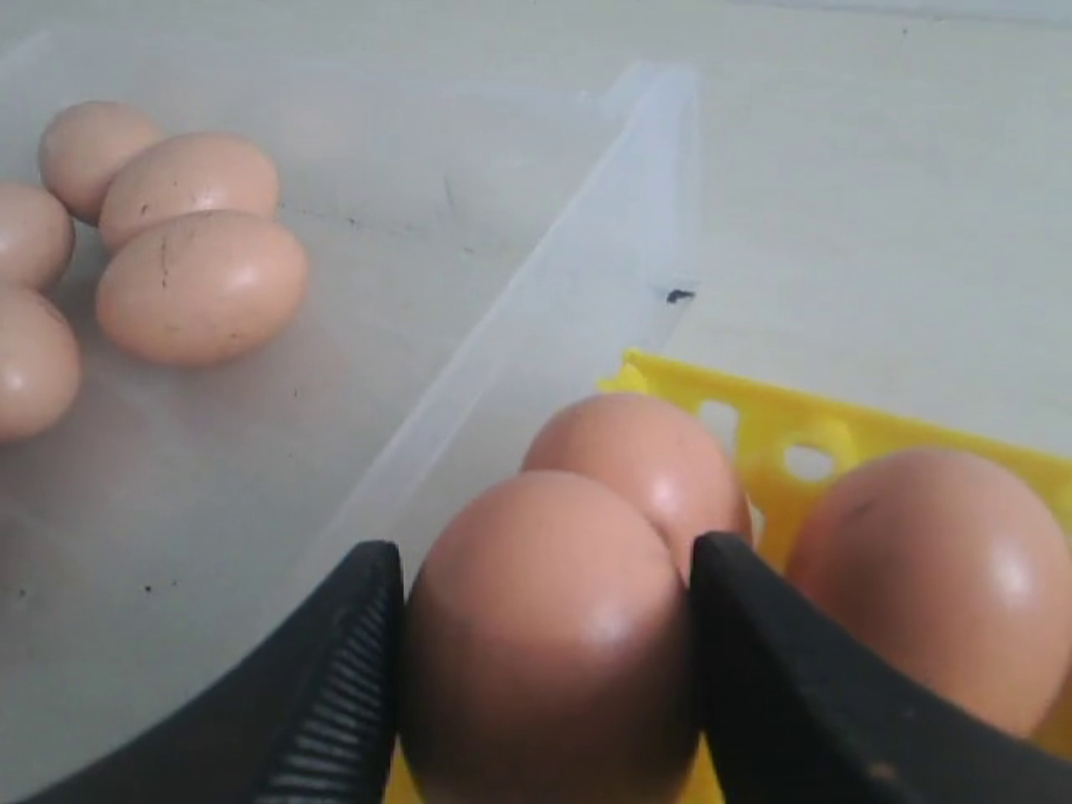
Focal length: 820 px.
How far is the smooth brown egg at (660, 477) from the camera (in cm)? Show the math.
Physical size ≈ 3.8 cm
Edge pixels: (560, 410), (749, 537)
Apparent size = √((749 − 560)² + (537 − 410)²) = 228 px
Depth = focal length × physical size / apparent size = 820 × 3.8 / 228 = 13.7 cm
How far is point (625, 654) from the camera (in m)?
0.09
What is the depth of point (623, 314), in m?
0.23
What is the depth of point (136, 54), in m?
0.29
